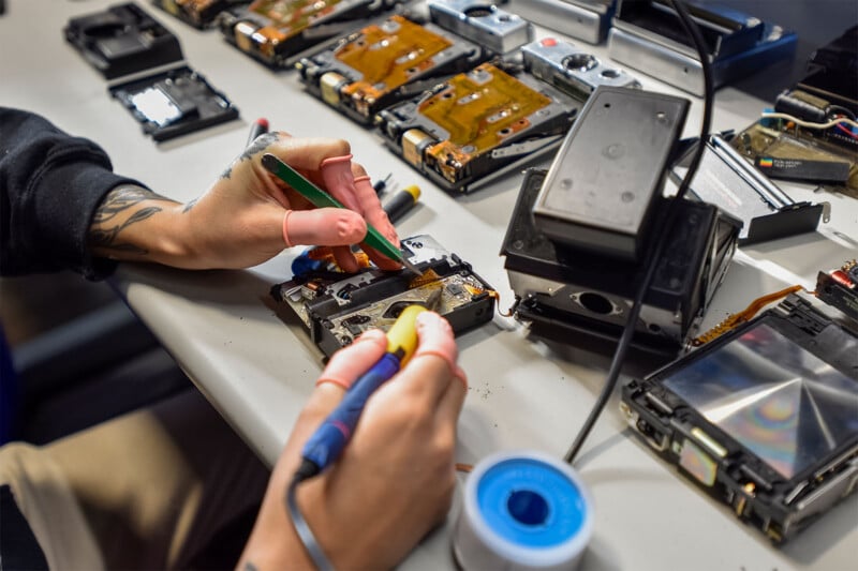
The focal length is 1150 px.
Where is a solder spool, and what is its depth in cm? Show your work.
Position in the image: (522, 515)
Opposite edges: (455, 528), (591, 502)
Size in pixels = √((591 − 455)² + (528 − 502)²) = 138 px
Actual size ≈ 6.0 cm
Depth = focal length × actual size / size in pixels = 1150 × 6.0 / 138 = 50.0 cm
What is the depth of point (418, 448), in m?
0.515
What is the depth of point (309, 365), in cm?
62.2
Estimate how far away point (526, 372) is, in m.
0.615
